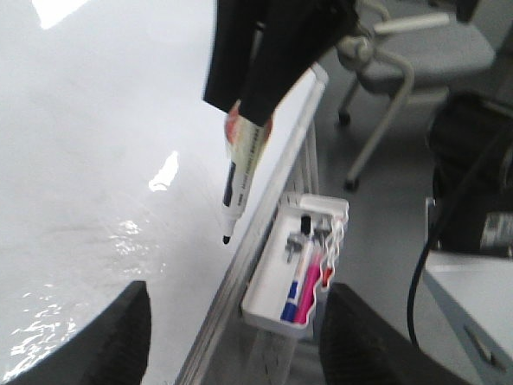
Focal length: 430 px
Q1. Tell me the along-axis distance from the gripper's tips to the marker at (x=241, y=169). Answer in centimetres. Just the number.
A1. 12.6

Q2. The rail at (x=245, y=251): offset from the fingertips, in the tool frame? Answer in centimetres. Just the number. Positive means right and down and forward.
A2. (1.2, 12.5, 26.2)

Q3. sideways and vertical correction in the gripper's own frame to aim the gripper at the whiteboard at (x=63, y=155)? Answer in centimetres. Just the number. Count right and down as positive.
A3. (-13.3, 2.1)

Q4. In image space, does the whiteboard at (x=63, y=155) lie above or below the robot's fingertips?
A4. above

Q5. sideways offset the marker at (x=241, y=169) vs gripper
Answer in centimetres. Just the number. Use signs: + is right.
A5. 0.5

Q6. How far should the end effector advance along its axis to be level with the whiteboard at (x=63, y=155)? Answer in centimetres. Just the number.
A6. 23.1

